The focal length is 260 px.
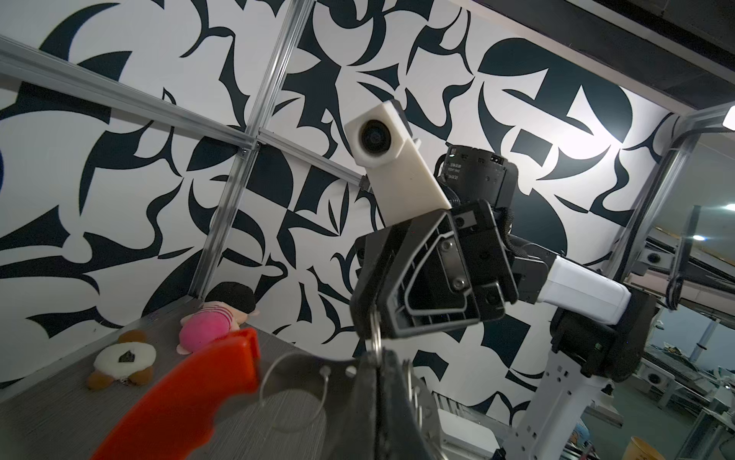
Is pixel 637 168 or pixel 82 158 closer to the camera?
pixel 82 158

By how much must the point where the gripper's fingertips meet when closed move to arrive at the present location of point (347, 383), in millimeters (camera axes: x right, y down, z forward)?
(-16, 36, 52)

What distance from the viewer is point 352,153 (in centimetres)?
17.5

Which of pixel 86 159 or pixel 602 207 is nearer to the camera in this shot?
pixel 86 159

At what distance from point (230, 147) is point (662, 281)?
115.0 cm

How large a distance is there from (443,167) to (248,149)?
0.62 meters

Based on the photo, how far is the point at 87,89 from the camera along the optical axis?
12.21 inches

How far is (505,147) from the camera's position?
27.07 inches

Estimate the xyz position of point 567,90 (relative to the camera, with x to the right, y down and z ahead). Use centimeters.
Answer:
(49.6, -31.6, 66.8)

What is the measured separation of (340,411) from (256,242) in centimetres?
67.6

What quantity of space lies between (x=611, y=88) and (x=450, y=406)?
0.91 m

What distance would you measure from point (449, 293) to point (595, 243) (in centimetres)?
78.4

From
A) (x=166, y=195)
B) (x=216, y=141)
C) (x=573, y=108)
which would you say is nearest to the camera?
(x=166, y=195)

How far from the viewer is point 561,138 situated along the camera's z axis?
680 millimetres

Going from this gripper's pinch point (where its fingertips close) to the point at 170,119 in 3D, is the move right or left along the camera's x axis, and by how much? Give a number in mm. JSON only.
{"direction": "left", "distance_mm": 346}

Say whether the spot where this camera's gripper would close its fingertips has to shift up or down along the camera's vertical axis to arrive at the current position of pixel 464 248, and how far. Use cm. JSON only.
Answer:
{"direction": "up", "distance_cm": 3.3}

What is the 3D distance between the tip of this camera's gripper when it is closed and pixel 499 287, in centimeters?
9.7

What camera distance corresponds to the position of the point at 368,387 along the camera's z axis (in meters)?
0.07

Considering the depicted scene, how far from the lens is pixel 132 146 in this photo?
0.42 m

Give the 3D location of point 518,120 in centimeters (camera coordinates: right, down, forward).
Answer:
(37.4, -24.7, 68.0)

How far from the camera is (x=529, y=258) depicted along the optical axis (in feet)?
0.84

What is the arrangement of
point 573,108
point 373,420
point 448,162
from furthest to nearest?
point 573,108, point 448,162, point 373,420

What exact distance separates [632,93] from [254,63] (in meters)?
0.95

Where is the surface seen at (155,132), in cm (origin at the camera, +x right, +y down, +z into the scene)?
(-38.7, -14.3, 44.6)

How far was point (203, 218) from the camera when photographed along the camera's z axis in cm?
66.2

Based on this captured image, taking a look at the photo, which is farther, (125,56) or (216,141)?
(216,141)

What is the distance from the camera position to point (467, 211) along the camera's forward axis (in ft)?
0.55
